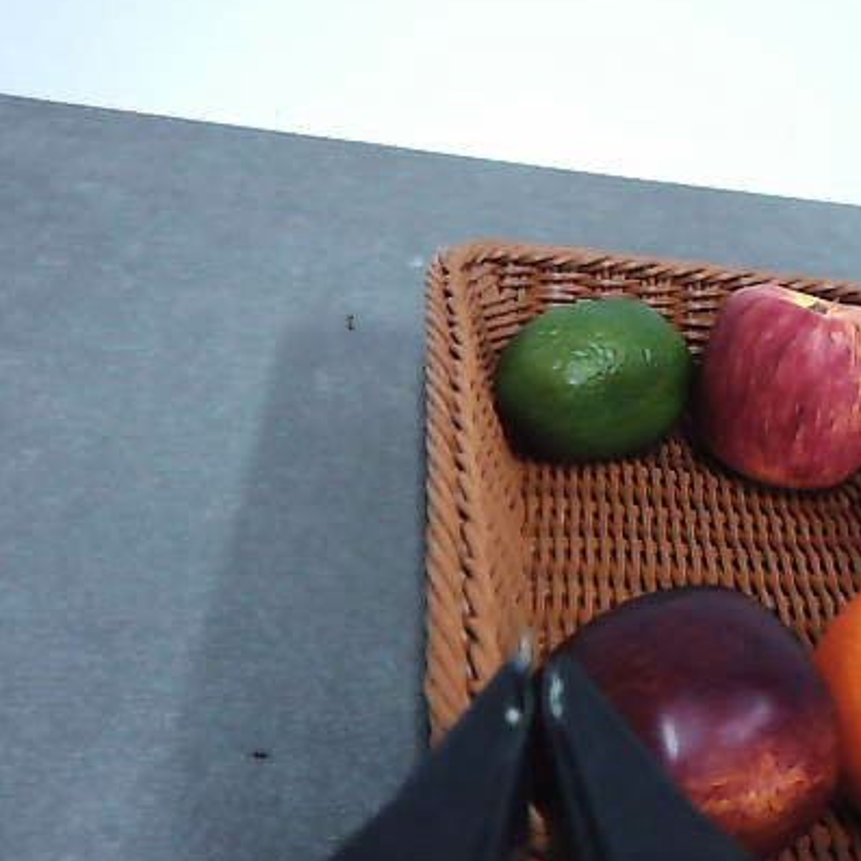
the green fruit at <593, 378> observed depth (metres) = 0.337
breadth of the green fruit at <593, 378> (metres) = 0.071
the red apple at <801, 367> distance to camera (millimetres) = 335
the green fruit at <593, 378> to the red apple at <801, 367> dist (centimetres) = 7.1
